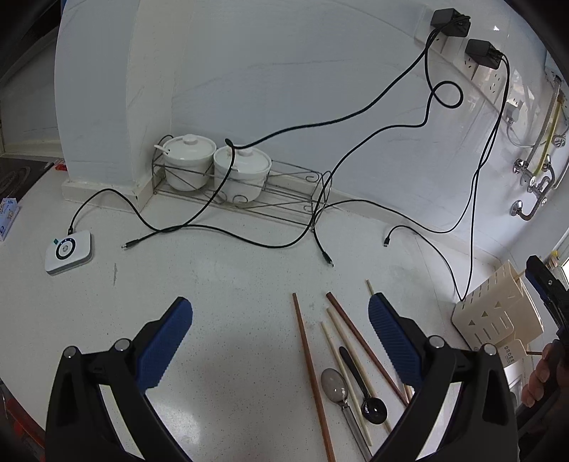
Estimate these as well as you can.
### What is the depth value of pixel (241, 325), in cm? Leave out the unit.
26.1

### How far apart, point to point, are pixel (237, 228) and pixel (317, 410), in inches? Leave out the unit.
11.7

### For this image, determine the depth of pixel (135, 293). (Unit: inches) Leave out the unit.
9.1

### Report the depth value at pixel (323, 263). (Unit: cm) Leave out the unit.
35.3

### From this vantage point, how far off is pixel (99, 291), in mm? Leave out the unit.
210

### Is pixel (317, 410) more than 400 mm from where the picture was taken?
nope

